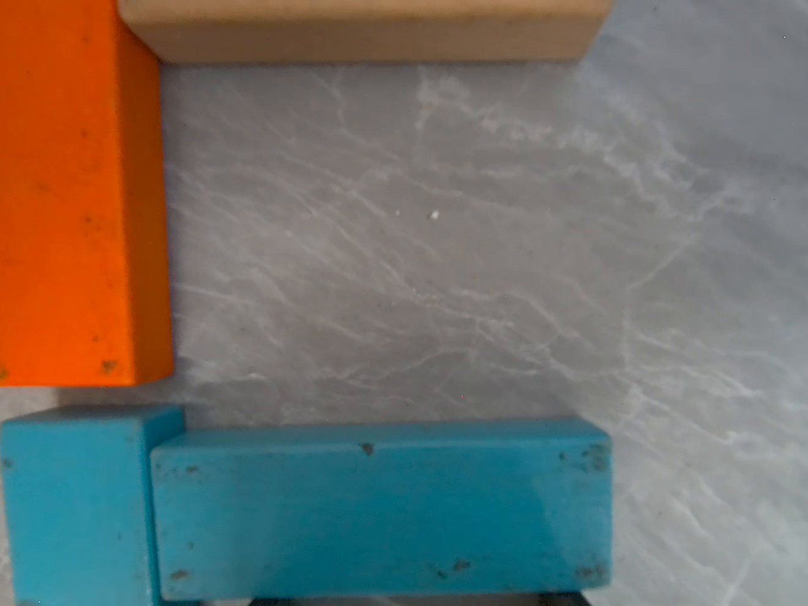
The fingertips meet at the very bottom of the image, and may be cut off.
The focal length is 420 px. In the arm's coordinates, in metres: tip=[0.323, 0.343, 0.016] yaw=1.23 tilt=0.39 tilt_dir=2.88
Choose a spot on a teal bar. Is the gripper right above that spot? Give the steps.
Teal bar: pixel (382, 506)
Going straight down, the gripper lands at: (422, 591)
Offset right in the image ≈ -0.008 m
Offset up in the image ≈ 0.025 m
Image right, in the arm's axes = (cos(yaw), sin(yaw)) = (cos(1.23), sin(1.23)) = (0.334, 0.942)
Image up, in the arm's axes = (-sin(yaw), cos(yaw)) = (-0.942, 0.334)
Move = offset right · image right + offset up · image up = -0.008 · (0.334, 0.942) + 0.025 · (-0.942, 0.334) = (-0.026, 0.001) m
Target = tip + move = (0.323, 0.343) + (-0.026, 0.001) = (0.297, 0.344) m
Length of the move = √((-0.026)² + 0.001²) = 0.026 m
Lined up (within 0.02 m)? 0.026 ≥ 0.02, so no
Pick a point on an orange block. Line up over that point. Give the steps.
Orange block: pixel (63, 193)
Going straight down, the gripper lands at: (422, 591)
Offset right in the image ≈ -0.067 m
Offset up in the image ≈ 0.080 m
Image right, in the arm's axes = (cos(yaw), sin(yaw)) = (cos(1.23), sin(1.23)) = (0.334, 0.942)
Image up, in the arm's axes = (-sin(yaw), cos(yaw)) = (-0.942, 0.334)
Move = offset right · image right + offset up · image up = -0.067 · (0.334, 0.942) + 0.080 · (-0.942, 0.334) = (-0.098, -0.036) m
Target = tip + move = (0.323, 0.343) + (-0.098, -0.036) = (0.225, 0.307) m
Length of the move = √((-0.098)² + (-0.036)²) = 0.104 m
Lined up already (within 0.02 m)? 0.104 ≥ 0.02, so no
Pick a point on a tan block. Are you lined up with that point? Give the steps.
Tan block: pixel (359, 27)
Going straight down, the gripper lands at: (422, 591)
Offset right in the image ≈ -0.012 m
Offset up in the image ≈ 0.109 m
Image right, in the arm's axes = (cos(yaw), sin(yaw)) = (cos(1.23), sin(1.23)) = (0.334, 0.942)
Image up, in the arm's axes = (-sin(yaw), cos(yaw)) = (-0.942, 0.334)
Move = offset right · image right + offset up · image up = -0.012 · (0.334, 0.942) + 0.109 · (-0.942, 0.334) = (-0.107, 0.025) m
Target = tip + move = (0.323, 0.343) + (-0.107, 0.025) = (0.216, 0.368) m
Length of the move = √((-0.107)² + 0.025²) = 0.110 m
Lined up (within 0.02 m)? 0.110 ≥ 0.02, so no
